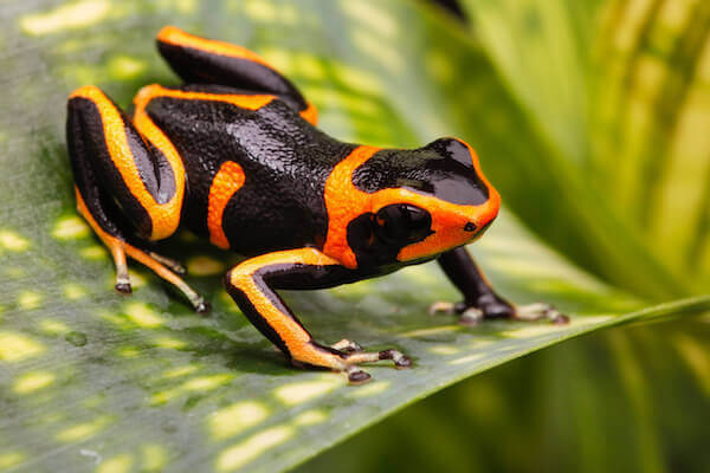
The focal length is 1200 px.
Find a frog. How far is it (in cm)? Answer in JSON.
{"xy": [276, 196], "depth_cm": 4.3}
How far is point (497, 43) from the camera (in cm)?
5.1
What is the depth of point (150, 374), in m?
0.036
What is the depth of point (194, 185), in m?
0.044
